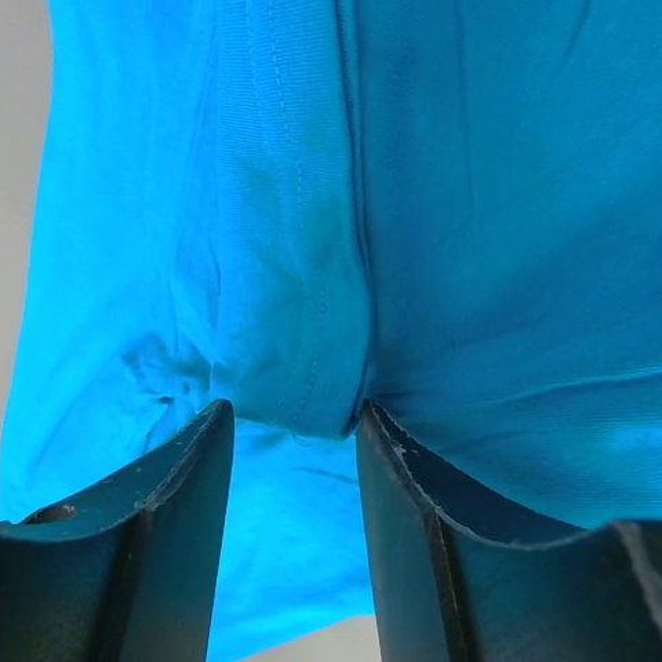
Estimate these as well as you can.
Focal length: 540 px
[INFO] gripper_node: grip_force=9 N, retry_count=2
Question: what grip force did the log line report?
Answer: 9 N

Question: Lateral offset direction of the point at pixel (x=487, y=207) relative to the TCP: left or right? Use a full sentence.
Answer: Relative to the end effector, the point at pixel (x=487, y=207) falls on the right.

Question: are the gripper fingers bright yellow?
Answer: No, they're black or dark grey.

Question: What's the approach-axis offset to the point at pixel (x=487, y=207) from the fingertips in centimetres? Use a full sentence.
Answer: Only counting the approach direction, the point at pixel (x=487, y=207) is forward of the fingertip plane by 1.2 cm.

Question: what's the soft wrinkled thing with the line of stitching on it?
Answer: It's a piece of fabric, likely a garment, with a stitched hem or band.

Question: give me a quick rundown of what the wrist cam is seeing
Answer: Two dark gripper fingers come in from the bottom, on either side of a folded, stitched strip of fabric. The fabric is part of a larger wrinkled blue cloth that fills most of the view. A plain pale surface shows at the left edge and along the bottom.

